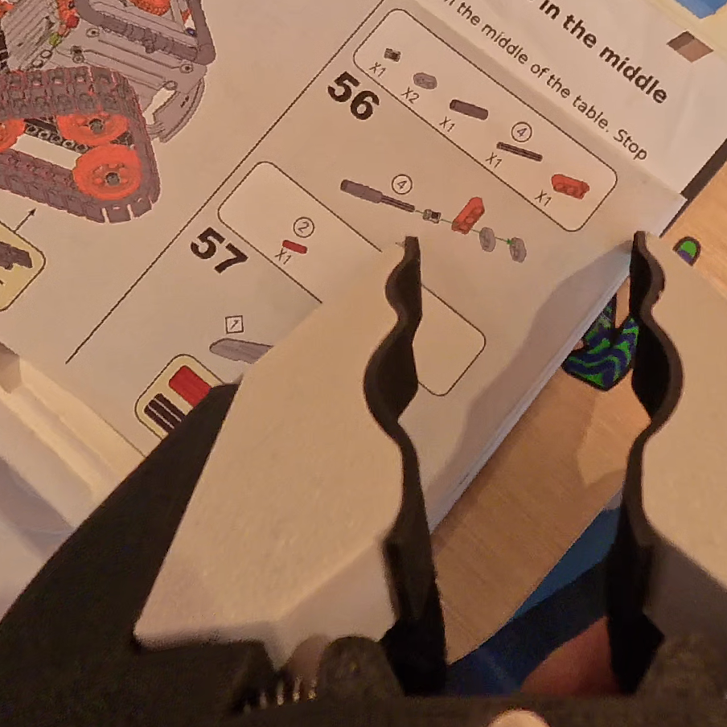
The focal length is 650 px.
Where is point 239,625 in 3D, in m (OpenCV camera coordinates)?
(-0.010, 0.025, 0.069)

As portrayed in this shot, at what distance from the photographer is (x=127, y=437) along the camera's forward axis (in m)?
0.17

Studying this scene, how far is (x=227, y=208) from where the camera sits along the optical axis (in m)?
0.16

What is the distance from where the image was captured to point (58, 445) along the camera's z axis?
163 mm

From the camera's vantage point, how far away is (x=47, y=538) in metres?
0.32

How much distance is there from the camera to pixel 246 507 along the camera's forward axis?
8.0 centimetres

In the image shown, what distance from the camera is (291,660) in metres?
0.07

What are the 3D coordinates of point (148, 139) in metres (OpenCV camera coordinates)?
(-0.047, -0.054, 0.166)

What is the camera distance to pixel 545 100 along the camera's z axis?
0.14 meters

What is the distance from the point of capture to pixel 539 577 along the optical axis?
151 millimetres

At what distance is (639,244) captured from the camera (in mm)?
116

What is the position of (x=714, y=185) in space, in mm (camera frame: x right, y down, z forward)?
(81, -41, 132)
